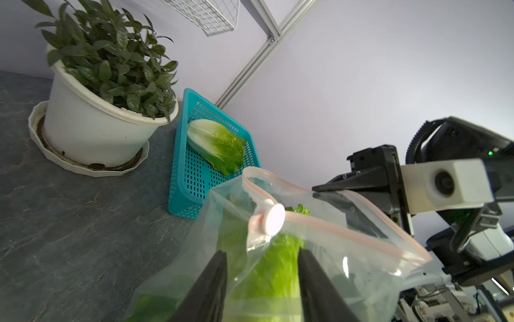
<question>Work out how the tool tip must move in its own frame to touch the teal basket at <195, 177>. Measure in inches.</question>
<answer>6.6 in to the left / 6.5 in down / 13.4 in forward</answer>
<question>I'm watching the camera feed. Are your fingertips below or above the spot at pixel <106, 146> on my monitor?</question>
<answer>below</answer>
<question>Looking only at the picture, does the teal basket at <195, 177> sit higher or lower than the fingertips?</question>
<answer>higher</answer>
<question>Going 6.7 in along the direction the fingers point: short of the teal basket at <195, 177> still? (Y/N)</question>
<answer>Y</answer>
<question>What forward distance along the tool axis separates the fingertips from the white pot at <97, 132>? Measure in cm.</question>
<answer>approx. 18.4 cm</answer>
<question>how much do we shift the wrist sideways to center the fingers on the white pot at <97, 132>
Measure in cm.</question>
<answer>23.2 cm to the left</answer>
